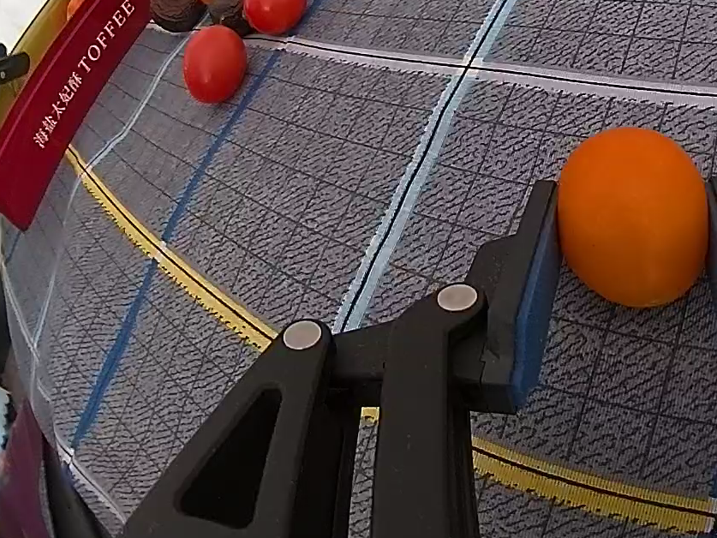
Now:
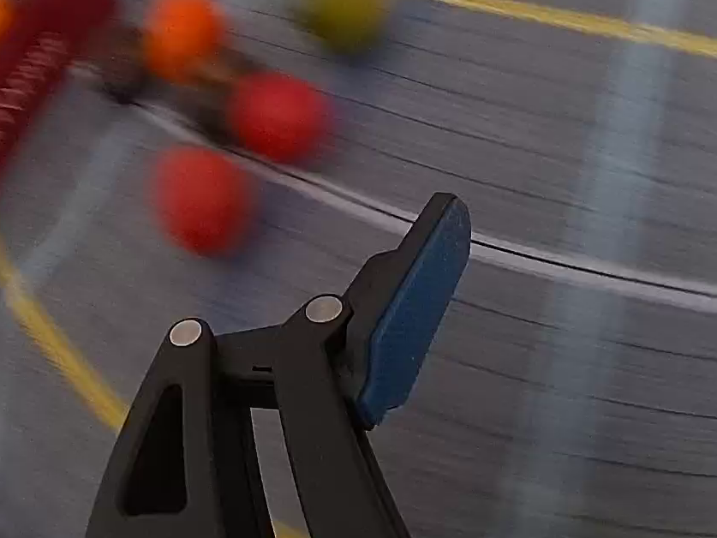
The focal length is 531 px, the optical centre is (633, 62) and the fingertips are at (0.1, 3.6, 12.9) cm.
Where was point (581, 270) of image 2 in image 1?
[474, 68]
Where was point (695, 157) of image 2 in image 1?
out of view
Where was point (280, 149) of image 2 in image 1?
[270, 20]
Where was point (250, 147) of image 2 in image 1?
[254, 27]
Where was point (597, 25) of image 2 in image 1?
out of view
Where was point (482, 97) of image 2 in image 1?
out of view
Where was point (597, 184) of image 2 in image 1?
[503, 6]
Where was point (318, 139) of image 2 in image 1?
[303, 12]
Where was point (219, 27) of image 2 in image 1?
out of view
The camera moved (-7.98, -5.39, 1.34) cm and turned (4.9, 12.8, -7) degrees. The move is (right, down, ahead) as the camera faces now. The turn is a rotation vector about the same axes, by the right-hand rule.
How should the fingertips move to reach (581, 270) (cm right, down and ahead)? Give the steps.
In image 1: (474, 68)
Lens distortion: small
With the camera's turn undone = (474, 68) rotated by (-4.9, -12.8, 7) degrees = (330, 87)
Parallax in x = 330 - 581 = -251 px
Pixels from centre = 330 - 633 = -303 px
Depth = (focal length · move right - pixels from centre · move ahead) / parallax = (531 · (-7.98) - (-303) · 1.34) / (-251) = (-4237.38 - (-406.02)) / (-251) = -3831.36 / (-251) = 15.3 cm
Right of the camera ≈ -1.6 cm
Down from the camera ≈ 6.4 cm
Offset = (right, down, depth) - fingertips = (-1.6, 6.4, 15.3) - (0.1, 3.6, 12.9) = (-1.7, 2.8, 2.4) cm
Would the fingertips close on that exact spot? no
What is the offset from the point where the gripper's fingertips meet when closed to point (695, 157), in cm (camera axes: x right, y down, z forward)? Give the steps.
In image 1: out of view, so can't triangulate
Depth by eye ≈ 18.2 cm
Right of the camera = (x - centre x) · depth / focal length = (695 - 633) · 18.2 / 531 = 2.1 cm
Down from the camera = (y - centre y) · depth / focal length = (157 - 62) · 18.2 / 531 = 3.3 cm
Offset = (right, down, depth) - fingertips = (2.1, 3.3, 18.2) - (0.1, 3.6, 12.9) = (2.0, -0.3, 5.3) cm
Would the fingertips close on that exact spot? no
